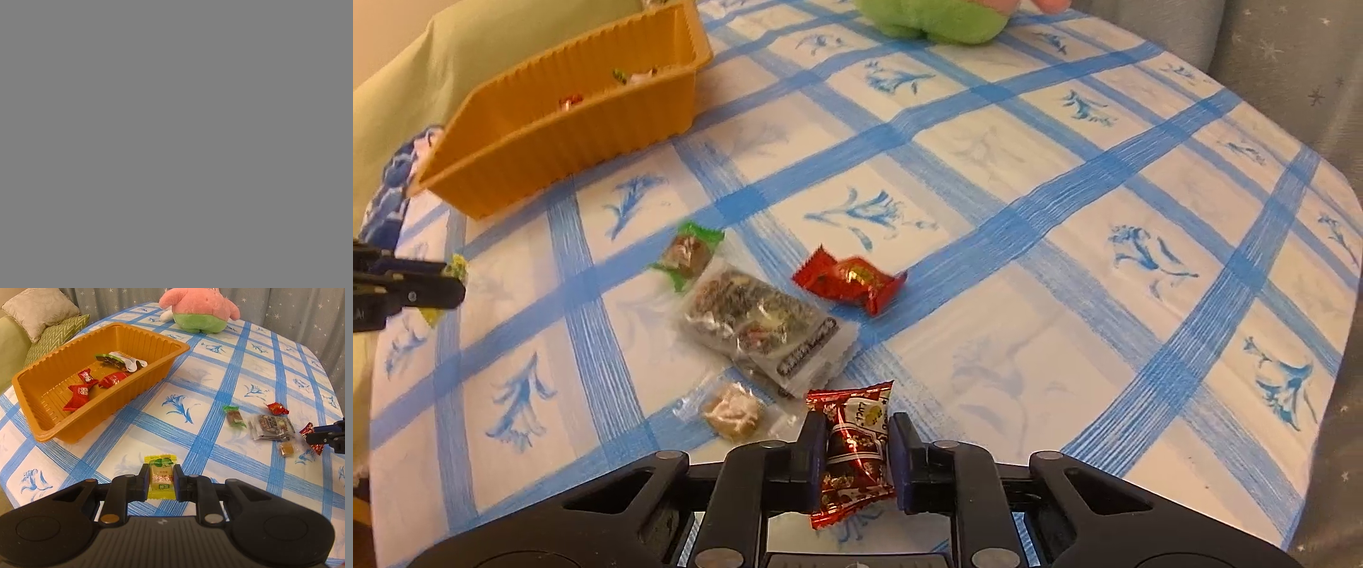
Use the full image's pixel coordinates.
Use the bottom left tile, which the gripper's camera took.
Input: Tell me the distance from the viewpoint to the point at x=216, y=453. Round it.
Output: 0.23 meters
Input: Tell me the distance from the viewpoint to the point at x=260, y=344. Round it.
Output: 0.47 meters
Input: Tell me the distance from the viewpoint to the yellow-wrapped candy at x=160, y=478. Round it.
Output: 0.14 meters
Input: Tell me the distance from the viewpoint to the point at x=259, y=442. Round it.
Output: 0.25 meters
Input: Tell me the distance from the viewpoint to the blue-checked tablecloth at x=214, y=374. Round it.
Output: 0.34 meters
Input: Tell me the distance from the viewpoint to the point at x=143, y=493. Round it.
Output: 0.10 meters
